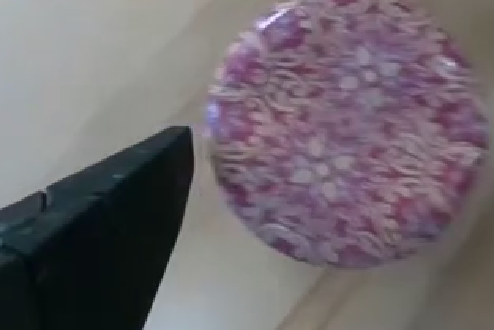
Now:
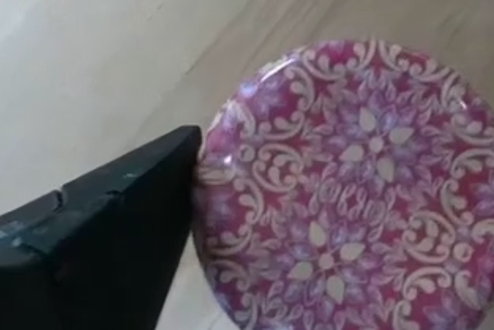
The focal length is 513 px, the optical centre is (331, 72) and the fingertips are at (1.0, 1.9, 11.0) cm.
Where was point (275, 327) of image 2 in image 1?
[276, 222]
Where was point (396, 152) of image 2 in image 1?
[386, 83]
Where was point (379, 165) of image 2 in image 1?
[370, 93]
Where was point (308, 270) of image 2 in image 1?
[307, 176]
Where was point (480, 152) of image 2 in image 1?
[455, 87]
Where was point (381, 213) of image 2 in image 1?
[370, 133]
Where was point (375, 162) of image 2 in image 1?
[367, 90]
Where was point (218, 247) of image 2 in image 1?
[230, 153]
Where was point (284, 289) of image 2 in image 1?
[287, 190]
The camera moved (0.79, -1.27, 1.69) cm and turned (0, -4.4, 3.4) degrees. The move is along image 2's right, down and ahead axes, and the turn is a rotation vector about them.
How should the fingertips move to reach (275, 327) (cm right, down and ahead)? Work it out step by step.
In image 1: (276, 222)
Lens distortion: small
Without the rotation = (276, 222) rotated by (0, 4.4, -3.4) degrees = (325, 223)
Parallax in y = 223 - 327 = -104 px
Pixels from centre = 223 - 72 = 151 px
Depth = (focal length · move down - pixels from centre · move ahead) / parallax = (513 · (-1.27) - 151 · 1.69) / (-104) = (-651.51 - 255.19) / (-104) = -906.7 / (-104) = 8.7 cm
Right of the camera = (x - centre x) · depth / focal length = (275 - 331) · 8.7 / 513 = -0.9 cm
Down from the camera = (y - centre y) · depth / focal length = (327 - 72) · 8.7 / 513 = 4.3 cm
Offset = (right, down, depth) - fingertips = (-0.9, 4.3, 8.7) - (1.0, 1.9, 11.0) = (-1.9, 2.4, -2.3) cm
Is that point where the fingertips would close? maybe
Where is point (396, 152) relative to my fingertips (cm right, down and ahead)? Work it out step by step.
In image 1: (386, 83)
Lens distortion: small
Without the rotation = (386, 83) rotated by (0, 4.4, -3.4) degrees = (427, 79)
Parallax in y = 79 - 152 = -73 px
Pixels from centre = 79 - 72 = 7 px
Depth = (focal length · move down - pixels from centre · move ahead) / parallax = (513 · (-1.27) - 7 · 1.69) / (-73) = (-651.51 - 11.83) / (-73) = -663.34 / (-73) = 9.1 cm
Right of the camera = (x - centre x) · depth / focal length = (396 - 331) · 9.1 / 513 = 1.2 cm
Down from the camera = (y - centre y) · depth / focal length = (152 - 72) · 9.1 / 513 = 1.4 cm
Offset = (right, down, depth) - fingertips = (1.2, 1.4, 9.1) - (1.0, 1.9, 11.0) = (0.2, -0.5, -1.9) cm
Is that point where the fingertips would close? maybe
